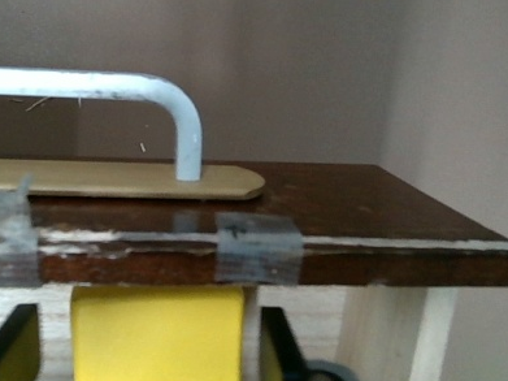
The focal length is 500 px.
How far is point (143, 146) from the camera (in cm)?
31.1
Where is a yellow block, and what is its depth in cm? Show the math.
Position in the image: (155, 349)
Opposite edges: (74, 363), (241, 363)
Apparent span = 241 − 74 = 167 px
True span ≈ 4.8 cm
Depth = focal length × true span / apparent span = 500 × 4.8 / 167 = 14.4 cm
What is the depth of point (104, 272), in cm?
11.9
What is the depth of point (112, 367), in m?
0.145
